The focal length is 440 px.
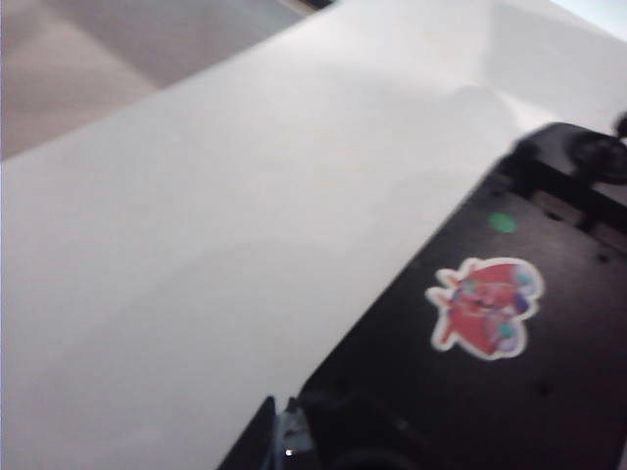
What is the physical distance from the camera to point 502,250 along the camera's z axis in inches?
6.42

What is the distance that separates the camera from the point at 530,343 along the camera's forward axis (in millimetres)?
142

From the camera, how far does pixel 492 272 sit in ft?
0.513

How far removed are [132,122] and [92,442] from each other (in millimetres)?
136

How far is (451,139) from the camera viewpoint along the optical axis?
24.0 cm

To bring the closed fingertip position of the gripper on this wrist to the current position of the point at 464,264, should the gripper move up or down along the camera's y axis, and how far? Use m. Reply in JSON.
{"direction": "up", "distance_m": 0.028}

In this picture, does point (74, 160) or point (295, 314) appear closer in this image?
point (295, 314)

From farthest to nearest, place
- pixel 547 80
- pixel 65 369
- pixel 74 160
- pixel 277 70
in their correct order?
pixel 547 80
pixel 277 70
pixel 74 160
pixel 65 369

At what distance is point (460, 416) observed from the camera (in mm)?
124

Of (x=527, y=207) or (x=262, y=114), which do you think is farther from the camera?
(x=262, y=114)

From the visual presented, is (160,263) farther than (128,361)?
Yes

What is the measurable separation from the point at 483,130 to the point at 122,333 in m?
0.207

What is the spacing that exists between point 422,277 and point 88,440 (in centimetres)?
11.3

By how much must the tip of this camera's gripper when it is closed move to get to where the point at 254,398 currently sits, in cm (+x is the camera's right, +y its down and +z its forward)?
(-1.3, 1.5, 5.0)

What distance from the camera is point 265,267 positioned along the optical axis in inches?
6.83

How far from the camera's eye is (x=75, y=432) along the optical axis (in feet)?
0.425

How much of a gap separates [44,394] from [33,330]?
22mm

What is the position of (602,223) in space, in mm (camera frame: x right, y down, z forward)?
(112, -5, 179)

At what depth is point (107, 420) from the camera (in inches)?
5.23

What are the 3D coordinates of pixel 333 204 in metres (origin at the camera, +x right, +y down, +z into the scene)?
(0.005, -0.014, 0.199)

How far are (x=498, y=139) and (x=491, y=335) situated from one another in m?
0.143

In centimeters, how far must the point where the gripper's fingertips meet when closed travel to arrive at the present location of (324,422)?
2.1

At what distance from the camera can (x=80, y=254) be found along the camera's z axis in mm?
162

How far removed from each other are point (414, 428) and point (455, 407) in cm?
1.4

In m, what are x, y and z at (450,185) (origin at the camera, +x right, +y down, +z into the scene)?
(0.063, -0.025, 0.220)

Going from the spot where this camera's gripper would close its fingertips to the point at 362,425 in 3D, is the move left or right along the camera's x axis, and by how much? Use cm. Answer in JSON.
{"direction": "right", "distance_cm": 2.0}

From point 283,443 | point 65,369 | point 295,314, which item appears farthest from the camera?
point 295,314
